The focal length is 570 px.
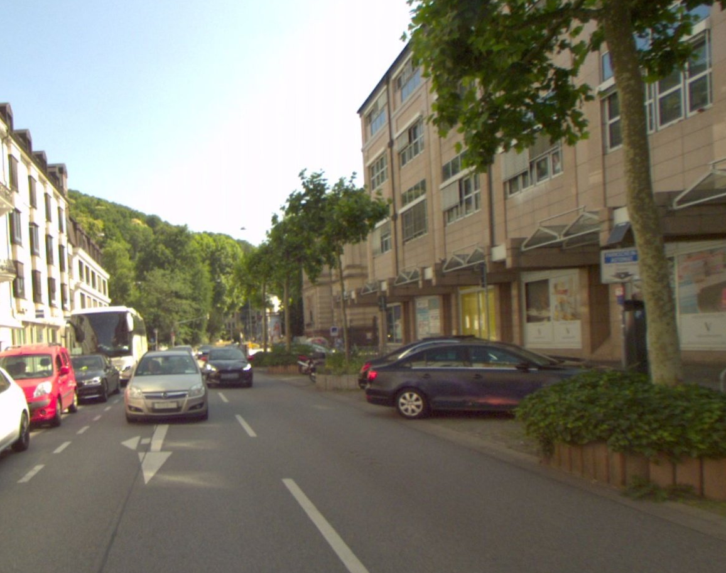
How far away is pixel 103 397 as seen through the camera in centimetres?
1507

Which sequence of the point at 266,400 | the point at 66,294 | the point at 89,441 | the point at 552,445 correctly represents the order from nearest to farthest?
the point at 552,445, the point at 89,441, the point at 266,400, the point at 66,294

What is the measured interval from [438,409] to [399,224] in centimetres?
2608

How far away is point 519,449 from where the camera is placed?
30.0 feet

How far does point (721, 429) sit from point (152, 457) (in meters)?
6.39

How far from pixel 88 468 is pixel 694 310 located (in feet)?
54.6

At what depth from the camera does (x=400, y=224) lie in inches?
1434

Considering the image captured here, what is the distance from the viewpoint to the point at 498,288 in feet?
89.2

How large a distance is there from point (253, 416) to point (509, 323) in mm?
16446

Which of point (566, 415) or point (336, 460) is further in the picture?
point (336, 460)

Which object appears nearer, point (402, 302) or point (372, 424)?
point (372, 424)

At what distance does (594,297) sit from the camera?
21834 mm

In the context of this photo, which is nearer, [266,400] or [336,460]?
[336,460]

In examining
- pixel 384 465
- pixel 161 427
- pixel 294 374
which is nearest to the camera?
pixel 384 465

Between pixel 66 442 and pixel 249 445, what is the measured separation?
3.51 metres

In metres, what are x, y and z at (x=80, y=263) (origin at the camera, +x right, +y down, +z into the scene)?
(-26.80, -2.62, 50.38)

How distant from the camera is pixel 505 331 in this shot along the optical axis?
2690 centimetres

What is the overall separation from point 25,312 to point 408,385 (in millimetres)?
29185

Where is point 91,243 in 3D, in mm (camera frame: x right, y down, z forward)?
(-30662, -5279, 60481)

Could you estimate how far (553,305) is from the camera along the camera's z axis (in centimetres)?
2393

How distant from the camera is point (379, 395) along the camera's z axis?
11839mm

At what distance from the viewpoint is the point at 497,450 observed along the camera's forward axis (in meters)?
9.20

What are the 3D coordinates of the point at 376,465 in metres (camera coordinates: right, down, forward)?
(0.13, 2.40, 7.84)
